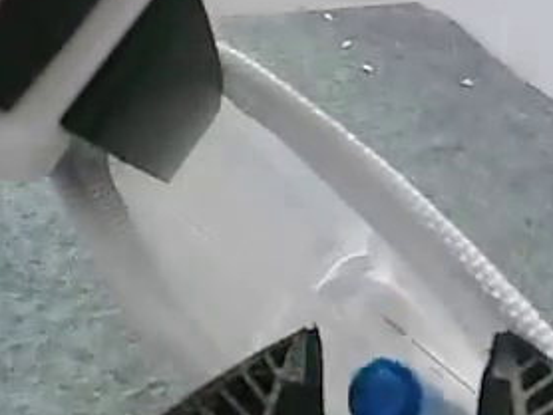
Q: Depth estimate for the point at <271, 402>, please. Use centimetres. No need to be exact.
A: 11 cm.
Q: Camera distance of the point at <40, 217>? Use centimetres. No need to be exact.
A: Maybe 34 cm.
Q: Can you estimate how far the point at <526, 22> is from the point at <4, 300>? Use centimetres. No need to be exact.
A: That's roughly 40 cm.
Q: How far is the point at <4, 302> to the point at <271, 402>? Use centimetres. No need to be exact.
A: Approximately 22 cm.
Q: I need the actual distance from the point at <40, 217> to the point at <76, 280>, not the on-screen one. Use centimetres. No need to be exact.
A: Somewhere around 4 cm.
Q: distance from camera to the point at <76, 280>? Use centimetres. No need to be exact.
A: It's 32 cm away.
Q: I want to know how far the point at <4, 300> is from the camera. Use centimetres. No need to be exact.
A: Depth: 31 cm.
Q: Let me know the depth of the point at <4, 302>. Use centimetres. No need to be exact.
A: Somewhere near 31 cm.
